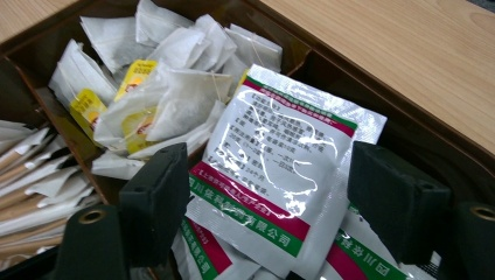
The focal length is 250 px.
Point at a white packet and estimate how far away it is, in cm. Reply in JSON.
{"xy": [272, 168], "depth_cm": 11.0}
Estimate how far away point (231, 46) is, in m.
0.15
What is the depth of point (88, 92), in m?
0.15
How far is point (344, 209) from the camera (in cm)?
10.4
